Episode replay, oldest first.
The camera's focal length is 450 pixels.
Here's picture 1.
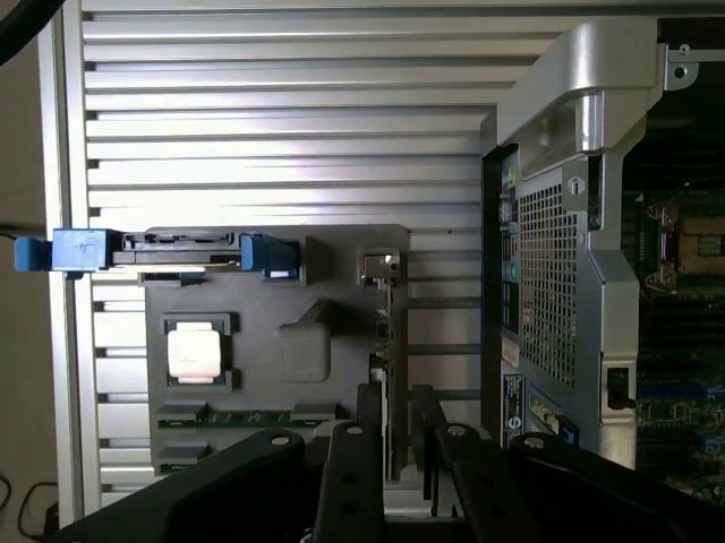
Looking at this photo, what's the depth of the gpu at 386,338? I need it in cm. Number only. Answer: 29.8
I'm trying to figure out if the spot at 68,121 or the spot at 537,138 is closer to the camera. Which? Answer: spot at 537,138
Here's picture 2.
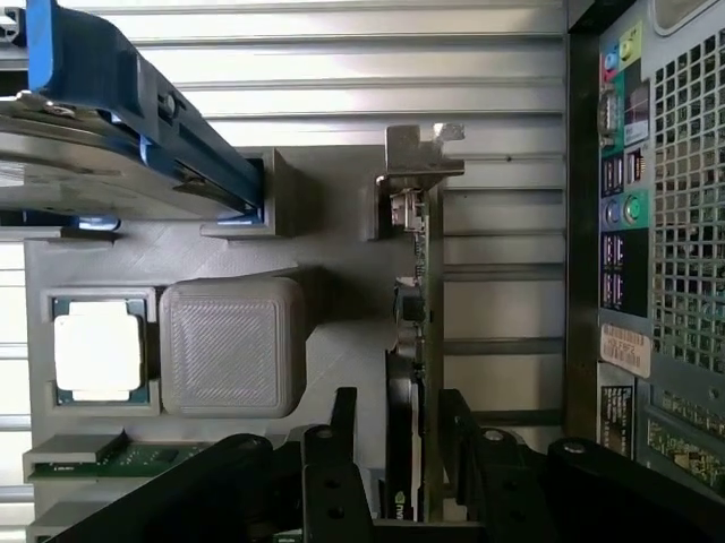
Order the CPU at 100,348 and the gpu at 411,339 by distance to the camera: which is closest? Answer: gpu
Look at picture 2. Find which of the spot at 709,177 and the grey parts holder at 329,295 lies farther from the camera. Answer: grey parts holder at 329,295
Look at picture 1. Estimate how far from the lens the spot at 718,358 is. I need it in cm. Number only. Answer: 35.3
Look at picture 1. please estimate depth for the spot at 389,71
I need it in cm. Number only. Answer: 36.5
